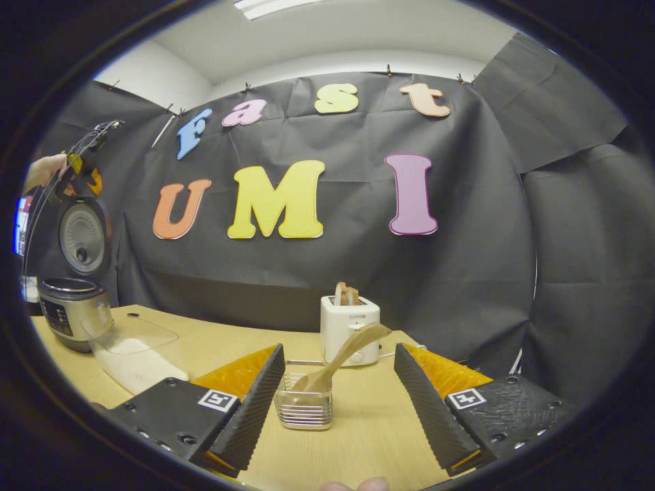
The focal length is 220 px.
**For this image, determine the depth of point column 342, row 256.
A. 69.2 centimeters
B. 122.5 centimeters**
A

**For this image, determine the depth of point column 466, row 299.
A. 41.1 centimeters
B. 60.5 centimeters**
B

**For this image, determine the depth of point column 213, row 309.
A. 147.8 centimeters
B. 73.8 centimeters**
B

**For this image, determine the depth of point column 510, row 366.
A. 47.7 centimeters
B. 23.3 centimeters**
A

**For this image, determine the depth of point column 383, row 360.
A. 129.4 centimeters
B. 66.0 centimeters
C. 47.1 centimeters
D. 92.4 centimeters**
C

